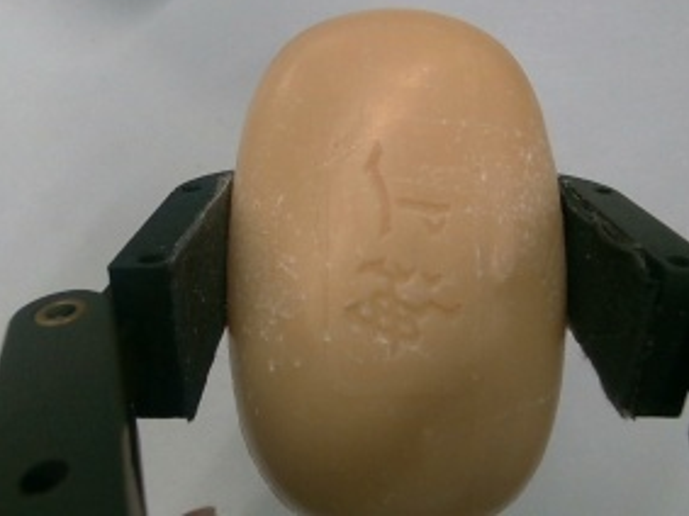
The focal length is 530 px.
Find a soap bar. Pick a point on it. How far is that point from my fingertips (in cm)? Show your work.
Where the fingertips would meet: at (381, 201), depth ~ 10.8 cm
Soap bar: at (398, 261), depth ~ 7.7 cm
Ahead = object depth - fingertip depth = 7.7 - 10.8 = -3.1 cm
Right of the fingertips ~ 0.1 cm
Down from the fingertips ~ 1.0 cm
Total distance = sqrt(ahead**2 + right**2 + down**2) = sqrt((-3.1)**2 + 0.1**2 + 1.0**2) = 3.3 cm
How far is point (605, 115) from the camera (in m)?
0.197
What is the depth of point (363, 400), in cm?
7.5
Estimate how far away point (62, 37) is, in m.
0.208
